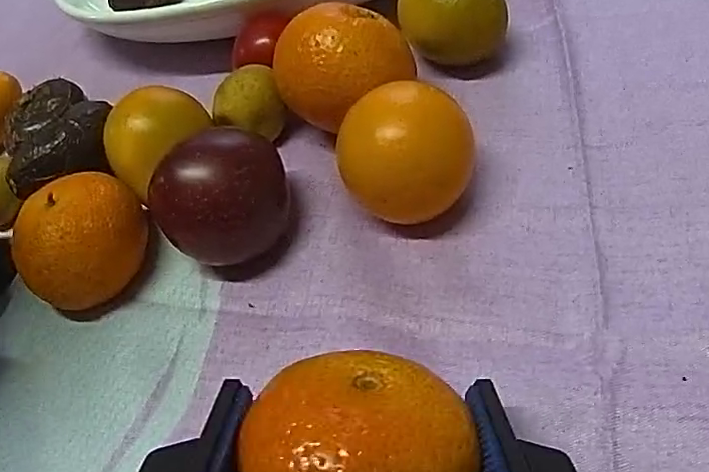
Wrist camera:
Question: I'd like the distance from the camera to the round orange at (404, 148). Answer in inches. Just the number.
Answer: 6.1

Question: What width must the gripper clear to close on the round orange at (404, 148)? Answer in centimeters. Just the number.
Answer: 3.7

